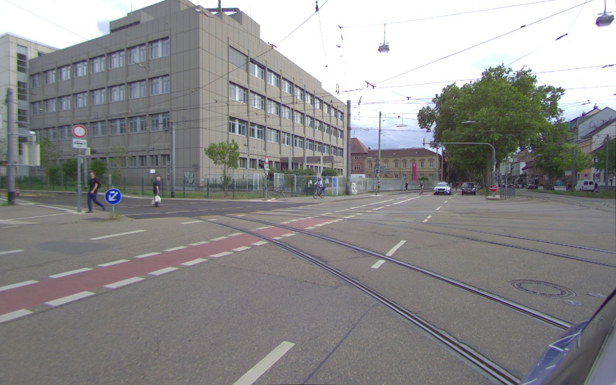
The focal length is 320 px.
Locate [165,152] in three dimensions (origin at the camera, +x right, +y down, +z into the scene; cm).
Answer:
(-1792, -455, 4118)

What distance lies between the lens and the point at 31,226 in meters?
10.5

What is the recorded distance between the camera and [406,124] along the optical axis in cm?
3750

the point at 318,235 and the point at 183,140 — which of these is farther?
the point at 183,140

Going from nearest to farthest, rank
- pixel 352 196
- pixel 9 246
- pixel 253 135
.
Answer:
pixel 9 246 < pixel 352 196 < pixel 253 135

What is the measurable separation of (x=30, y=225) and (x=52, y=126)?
180 feet

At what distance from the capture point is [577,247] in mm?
7286

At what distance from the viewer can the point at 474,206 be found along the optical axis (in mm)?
19439

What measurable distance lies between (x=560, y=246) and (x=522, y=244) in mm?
794

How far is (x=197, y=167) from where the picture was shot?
38.7 m

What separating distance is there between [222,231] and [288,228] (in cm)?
200

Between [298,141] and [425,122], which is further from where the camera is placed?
[425,122]

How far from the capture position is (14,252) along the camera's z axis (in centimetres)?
678

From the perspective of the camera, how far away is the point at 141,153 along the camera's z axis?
142 feet

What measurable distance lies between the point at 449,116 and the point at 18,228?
202 ft

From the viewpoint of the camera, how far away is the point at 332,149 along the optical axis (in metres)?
78.6

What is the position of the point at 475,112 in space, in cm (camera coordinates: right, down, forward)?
(2302, -985, 4266)

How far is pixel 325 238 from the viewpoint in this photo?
27.3 ft

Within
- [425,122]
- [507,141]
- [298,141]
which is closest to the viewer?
[507,141]

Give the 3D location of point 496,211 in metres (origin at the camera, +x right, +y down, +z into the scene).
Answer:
(9.73, 1.11, 16.09)

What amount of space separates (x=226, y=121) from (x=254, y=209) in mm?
28889

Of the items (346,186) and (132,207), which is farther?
(346,186)

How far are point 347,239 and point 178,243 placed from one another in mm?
4191
